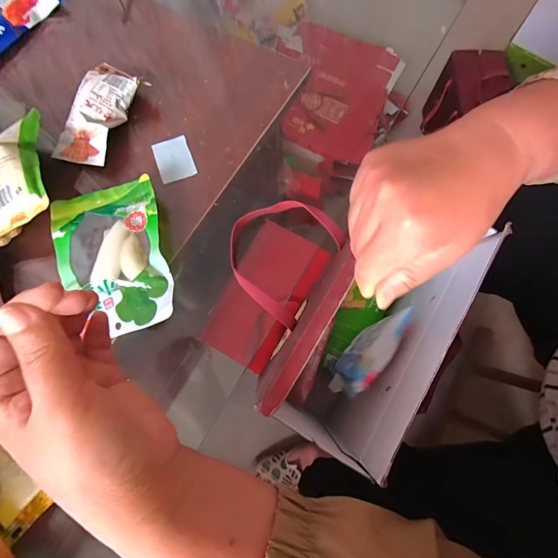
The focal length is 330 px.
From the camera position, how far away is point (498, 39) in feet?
4.336

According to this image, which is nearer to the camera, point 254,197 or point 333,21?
point 254,197

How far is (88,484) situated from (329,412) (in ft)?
1.222

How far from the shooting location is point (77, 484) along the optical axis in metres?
0.156

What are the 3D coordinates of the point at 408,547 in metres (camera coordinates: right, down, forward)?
(0.079, 0.164, 0.200)

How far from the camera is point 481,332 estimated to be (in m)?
0.769

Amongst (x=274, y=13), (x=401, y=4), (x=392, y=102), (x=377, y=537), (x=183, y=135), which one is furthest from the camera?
(x=401, y=4)

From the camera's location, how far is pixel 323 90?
898 millimetres

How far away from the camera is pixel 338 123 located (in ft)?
2.840

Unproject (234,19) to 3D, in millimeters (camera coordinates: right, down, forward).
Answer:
(-157, -926, 1173)

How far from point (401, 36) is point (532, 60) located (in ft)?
2.654

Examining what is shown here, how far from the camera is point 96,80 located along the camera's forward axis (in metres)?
0.385

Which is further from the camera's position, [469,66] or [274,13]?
[274,13]

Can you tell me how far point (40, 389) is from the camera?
15.0 centimetres

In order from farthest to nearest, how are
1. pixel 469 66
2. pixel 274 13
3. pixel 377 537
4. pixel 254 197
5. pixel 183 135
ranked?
pixel 274 13
pixel 469 66
pixel 254 197
pixel 183 135
pixel 377 537

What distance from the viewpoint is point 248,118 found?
40.6cm

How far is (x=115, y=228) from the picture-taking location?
1.151 feet

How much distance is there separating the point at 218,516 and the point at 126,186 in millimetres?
329

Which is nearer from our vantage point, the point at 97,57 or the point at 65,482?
the point at 65,482

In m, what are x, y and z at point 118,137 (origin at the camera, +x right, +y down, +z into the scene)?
(-0.204, -0.179, 0.417)

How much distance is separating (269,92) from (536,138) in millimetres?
316

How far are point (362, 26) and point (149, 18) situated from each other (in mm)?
975

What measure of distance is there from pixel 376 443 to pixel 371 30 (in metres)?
1.745
